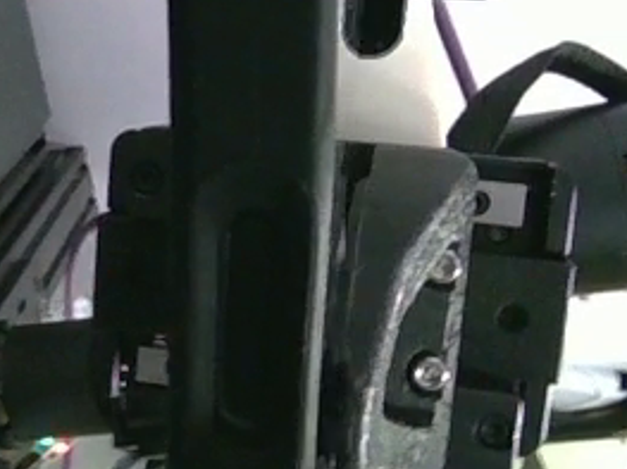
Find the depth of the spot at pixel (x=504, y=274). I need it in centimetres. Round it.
21
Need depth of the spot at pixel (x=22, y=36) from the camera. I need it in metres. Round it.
0.64
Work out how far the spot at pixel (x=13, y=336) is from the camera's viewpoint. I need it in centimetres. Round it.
48
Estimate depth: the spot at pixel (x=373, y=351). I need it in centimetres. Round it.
14
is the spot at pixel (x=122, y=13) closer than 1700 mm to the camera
Yes.
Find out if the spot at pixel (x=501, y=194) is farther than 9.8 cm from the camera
Yes.
